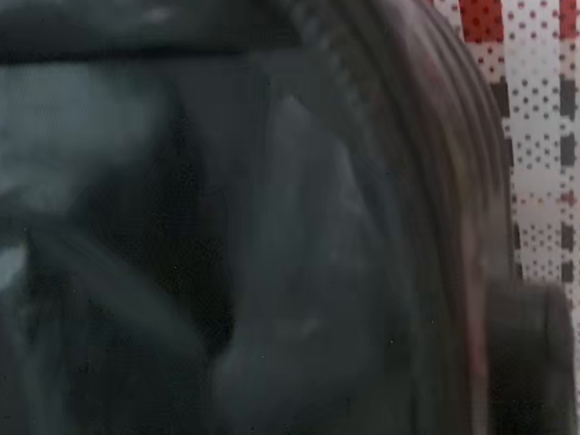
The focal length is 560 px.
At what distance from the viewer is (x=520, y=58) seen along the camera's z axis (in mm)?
237

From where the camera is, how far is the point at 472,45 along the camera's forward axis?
242mm

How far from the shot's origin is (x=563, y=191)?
10.78 inches

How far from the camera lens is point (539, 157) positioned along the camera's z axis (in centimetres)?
26.6

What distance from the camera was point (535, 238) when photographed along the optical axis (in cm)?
30.6

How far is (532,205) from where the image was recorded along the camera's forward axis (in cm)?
28.9
